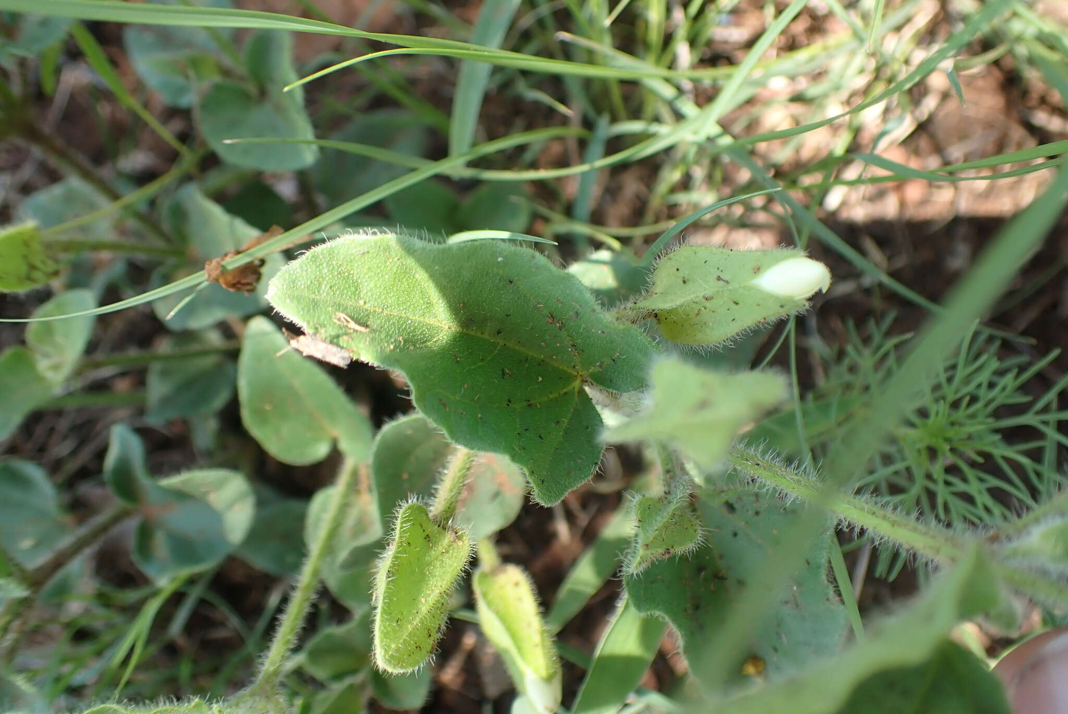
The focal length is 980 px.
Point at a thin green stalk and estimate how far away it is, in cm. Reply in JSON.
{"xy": [305, 583], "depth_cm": 16.4}
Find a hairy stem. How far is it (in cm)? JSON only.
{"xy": [851, 508], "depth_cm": 12.1}
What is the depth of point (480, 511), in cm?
16.4
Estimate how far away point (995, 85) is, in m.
0.219
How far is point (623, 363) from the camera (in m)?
0.133
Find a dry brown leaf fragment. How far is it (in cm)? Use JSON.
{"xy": [240, 272], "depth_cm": 15.8}
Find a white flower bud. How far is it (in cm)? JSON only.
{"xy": [795, 278], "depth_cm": 11.6}
